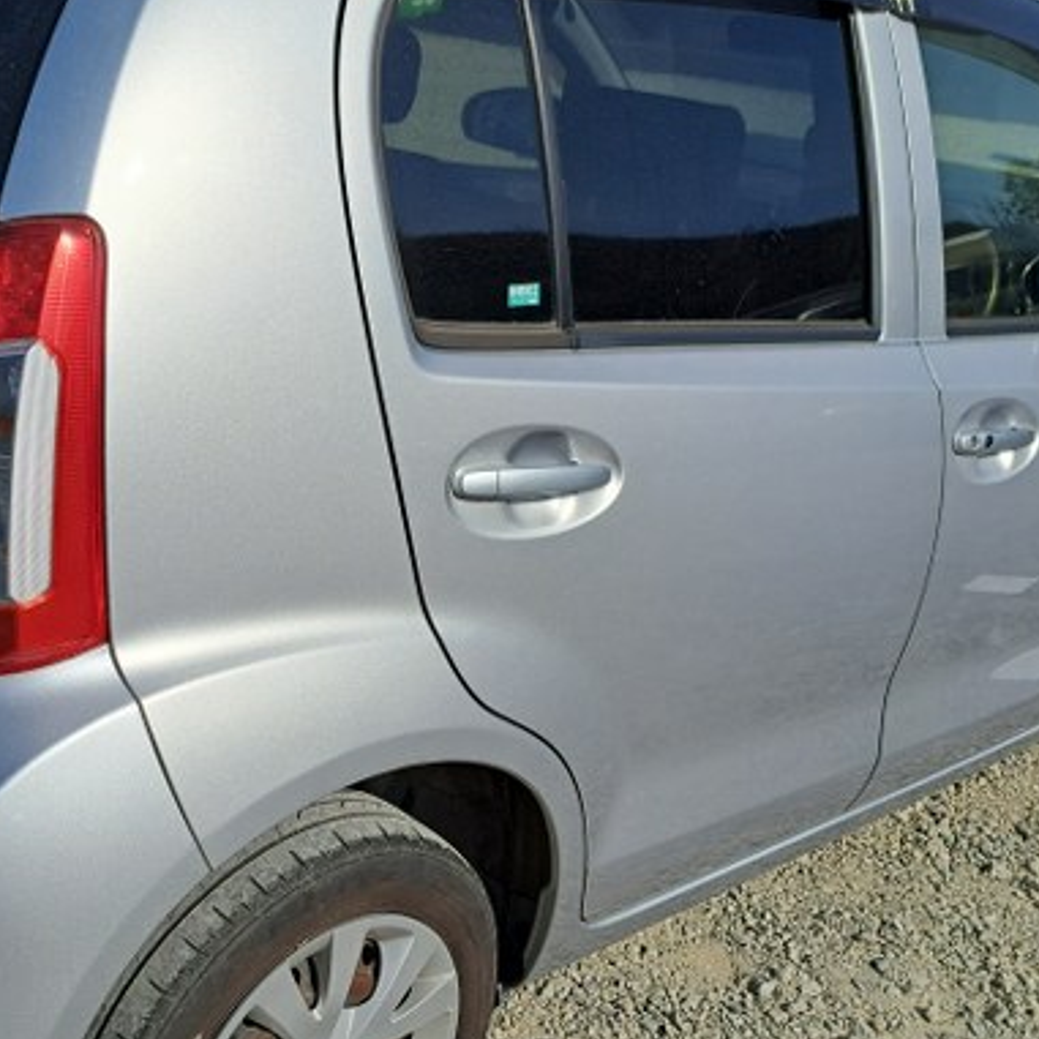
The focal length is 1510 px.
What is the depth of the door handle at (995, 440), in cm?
205.1
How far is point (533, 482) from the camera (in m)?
1.425
